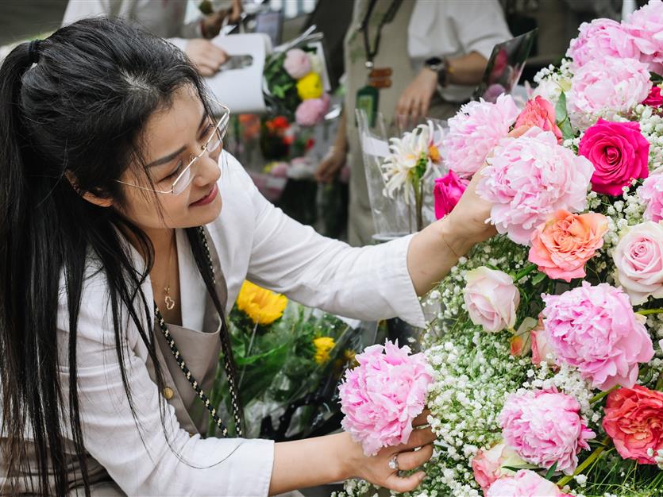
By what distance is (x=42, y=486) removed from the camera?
1.35m

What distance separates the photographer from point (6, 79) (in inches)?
49.2

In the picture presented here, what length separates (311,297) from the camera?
1.54m

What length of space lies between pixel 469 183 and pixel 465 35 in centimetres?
114

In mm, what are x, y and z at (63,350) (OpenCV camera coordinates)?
(-443, 168, 1284)

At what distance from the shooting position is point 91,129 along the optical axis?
1.16m

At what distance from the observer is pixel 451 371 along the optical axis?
3.54ft

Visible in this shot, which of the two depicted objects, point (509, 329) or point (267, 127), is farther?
point (267, 127)

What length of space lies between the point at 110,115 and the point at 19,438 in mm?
577

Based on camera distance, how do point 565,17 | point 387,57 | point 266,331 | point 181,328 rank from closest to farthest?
1. point 181,328
2. point 266,331
3. point 565,17
4. point 387,57

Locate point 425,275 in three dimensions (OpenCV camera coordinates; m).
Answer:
(0.16, 0.05, 1.34)

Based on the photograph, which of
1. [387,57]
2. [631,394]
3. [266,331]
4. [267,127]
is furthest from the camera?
[267,127]

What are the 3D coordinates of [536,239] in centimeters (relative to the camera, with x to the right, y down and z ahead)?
(26, -1, 97)

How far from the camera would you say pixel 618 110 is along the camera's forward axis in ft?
3.59

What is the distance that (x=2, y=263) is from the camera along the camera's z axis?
51.1 inches

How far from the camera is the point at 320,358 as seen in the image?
1.70 meters

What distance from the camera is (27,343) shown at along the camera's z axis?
1263 mm

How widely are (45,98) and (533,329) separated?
31.7 inches

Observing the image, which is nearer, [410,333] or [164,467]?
[164,467]

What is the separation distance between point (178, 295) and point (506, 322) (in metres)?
0.71

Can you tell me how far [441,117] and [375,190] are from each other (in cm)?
59

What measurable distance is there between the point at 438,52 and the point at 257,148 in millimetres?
1173

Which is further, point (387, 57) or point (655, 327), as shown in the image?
point (387, 57)
